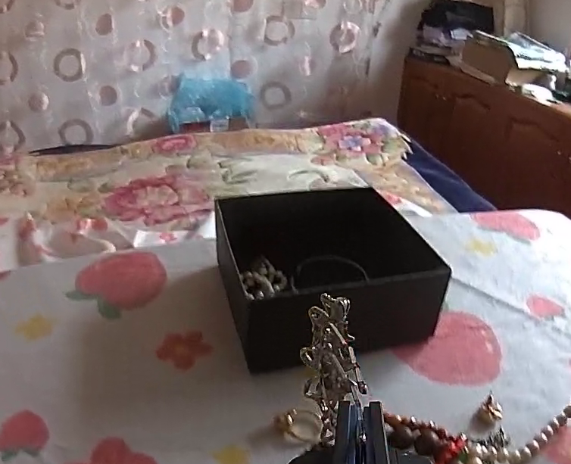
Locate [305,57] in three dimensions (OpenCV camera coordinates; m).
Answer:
(0.071, -0.826, 2.092)

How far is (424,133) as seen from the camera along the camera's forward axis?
7.140 feet

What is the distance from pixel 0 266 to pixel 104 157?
0.60 m

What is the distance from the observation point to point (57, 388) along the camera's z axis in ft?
0.82

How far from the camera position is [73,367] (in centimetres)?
26.7

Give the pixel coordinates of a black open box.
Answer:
(354,318)

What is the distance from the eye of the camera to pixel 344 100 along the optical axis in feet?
7.36

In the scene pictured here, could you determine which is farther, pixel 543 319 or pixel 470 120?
pixel 470 120

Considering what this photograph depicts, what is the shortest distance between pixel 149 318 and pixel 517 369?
0.25 metres

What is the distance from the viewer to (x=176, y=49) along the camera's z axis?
76.54 inches

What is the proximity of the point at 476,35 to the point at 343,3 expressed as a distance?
638mm

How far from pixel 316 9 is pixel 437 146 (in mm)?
865

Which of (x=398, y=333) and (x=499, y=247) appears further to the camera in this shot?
(x=499, y=247)

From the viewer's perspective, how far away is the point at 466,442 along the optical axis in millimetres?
201

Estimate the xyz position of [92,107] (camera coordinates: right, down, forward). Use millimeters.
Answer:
(-875, -572, 1921)

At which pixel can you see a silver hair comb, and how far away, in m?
(329, 349), 0.157 m

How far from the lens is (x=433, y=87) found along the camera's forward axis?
2064mm

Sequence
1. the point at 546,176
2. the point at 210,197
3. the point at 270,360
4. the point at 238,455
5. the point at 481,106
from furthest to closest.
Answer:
the point at 481,106 > the point at 546,176 > the point at 210,197 > the point at 270,360 > the point at 238,455

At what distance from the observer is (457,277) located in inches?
14.30
